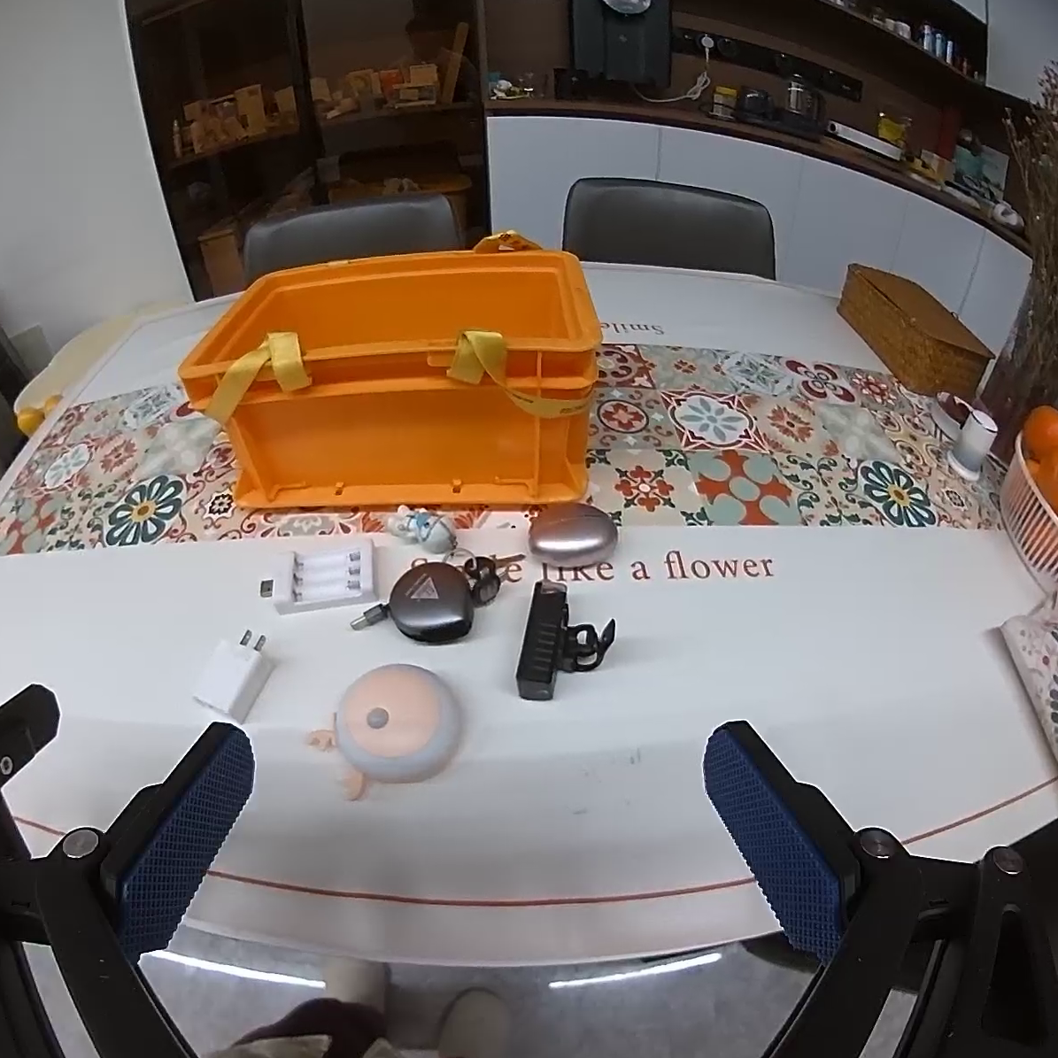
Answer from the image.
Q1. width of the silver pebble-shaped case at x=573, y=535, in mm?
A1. 63

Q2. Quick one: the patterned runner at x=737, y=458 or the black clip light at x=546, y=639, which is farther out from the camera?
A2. patterned runner

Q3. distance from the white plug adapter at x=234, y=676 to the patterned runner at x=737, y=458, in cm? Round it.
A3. 45

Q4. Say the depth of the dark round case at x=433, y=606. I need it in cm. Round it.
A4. 34

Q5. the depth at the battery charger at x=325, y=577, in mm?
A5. 385

